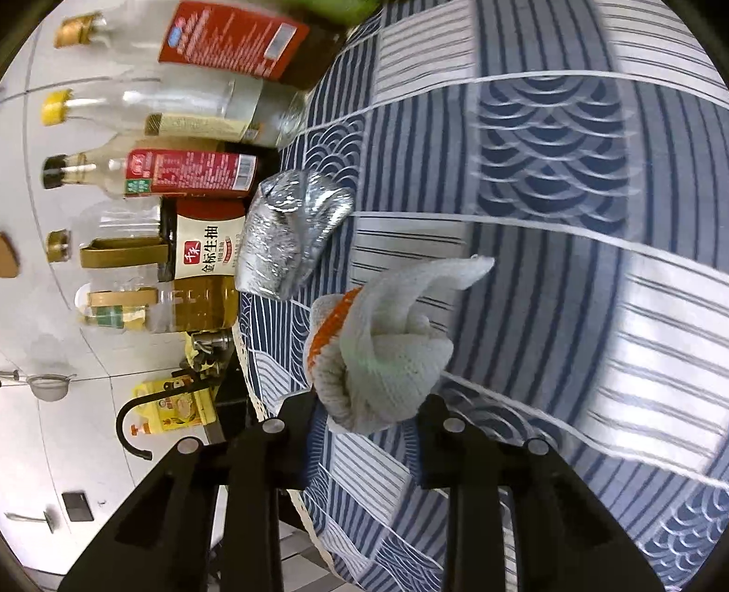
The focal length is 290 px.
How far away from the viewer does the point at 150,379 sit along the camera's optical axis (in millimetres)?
647

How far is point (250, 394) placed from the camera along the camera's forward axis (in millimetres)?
351

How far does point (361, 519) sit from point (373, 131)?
0.988 feet

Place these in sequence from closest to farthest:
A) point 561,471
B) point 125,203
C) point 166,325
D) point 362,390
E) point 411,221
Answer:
point 561,471 → point 362,390 → point 411,221 → point 125,203 → point 166,325

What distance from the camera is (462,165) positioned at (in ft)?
0.38

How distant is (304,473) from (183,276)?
276 mm

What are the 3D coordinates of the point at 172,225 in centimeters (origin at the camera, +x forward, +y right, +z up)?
(23.1, -18.9, 7.1)

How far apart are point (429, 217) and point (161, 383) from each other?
0.81 meters

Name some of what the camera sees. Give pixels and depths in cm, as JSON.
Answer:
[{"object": "crumpled silver foil wrapper", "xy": [291, 237], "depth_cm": 15.8}, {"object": "balled white knitted glove", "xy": [388, 357], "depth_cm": 8.3}, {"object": "blue patterned tablecloth", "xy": [550, 274], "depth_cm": 9.3}]

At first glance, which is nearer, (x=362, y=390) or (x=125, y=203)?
(x=362, y=390)

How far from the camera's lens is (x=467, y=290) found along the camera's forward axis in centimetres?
12.3

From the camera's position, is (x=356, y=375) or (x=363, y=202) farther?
(x=363, y=202)

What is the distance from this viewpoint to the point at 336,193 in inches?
6.42

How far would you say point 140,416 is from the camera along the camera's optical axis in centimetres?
54.1

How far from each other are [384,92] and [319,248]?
112 millimetres

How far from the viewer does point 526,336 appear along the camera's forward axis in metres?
0.10

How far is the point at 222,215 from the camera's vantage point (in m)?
0.26

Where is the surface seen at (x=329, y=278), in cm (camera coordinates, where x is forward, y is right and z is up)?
(20.0, -2.5, 1.2)
